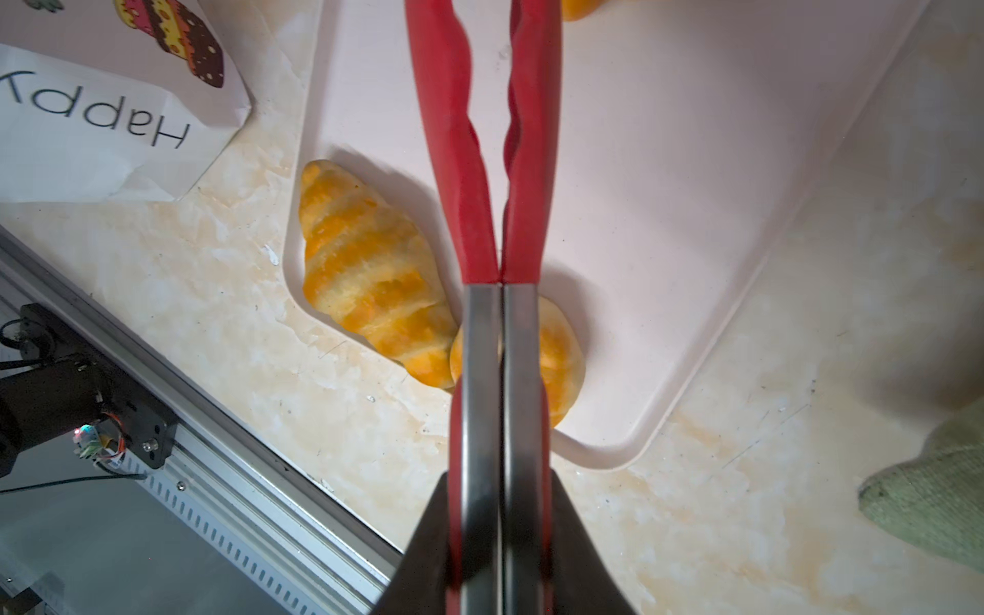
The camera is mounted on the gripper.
- If you kept only the pixel columns with index below width / 2, would the part of the tray at (715, 95) still be visible?
- No
- If you faced the camera, which of your ears, right or left, would be nearer to the tray at (715, 95)?
- Left
